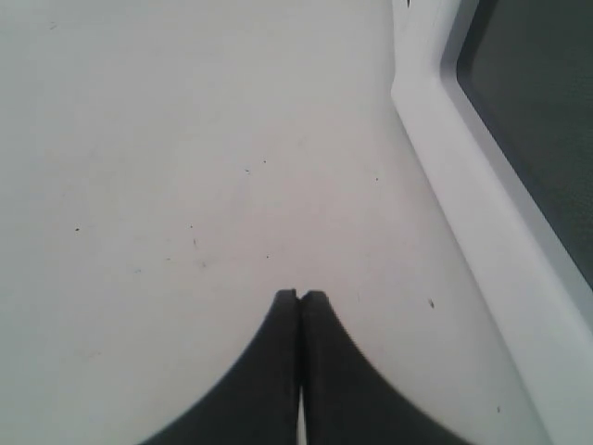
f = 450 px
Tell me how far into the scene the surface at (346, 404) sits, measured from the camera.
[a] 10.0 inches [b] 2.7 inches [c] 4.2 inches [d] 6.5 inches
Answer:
[b] 2.7 inches
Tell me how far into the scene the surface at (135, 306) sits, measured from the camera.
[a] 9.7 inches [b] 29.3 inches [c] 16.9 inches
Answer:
[a] 9.7 inches
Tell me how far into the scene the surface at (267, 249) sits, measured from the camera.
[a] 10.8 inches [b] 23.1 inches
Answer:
[a] 10.8 inches
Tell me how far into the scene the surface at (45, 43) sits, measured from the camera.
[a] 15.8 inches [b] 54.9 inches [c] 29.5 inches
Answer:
[a] 15.8 inches
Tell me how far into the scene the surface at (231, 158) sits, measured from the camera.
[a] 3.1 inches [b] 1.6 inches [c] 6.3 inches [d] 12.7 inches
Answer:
[d] 12.7 inches
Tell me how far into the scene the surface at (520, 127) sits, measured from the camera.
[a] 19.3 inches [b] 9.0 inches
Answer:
[b] 9.0 inches
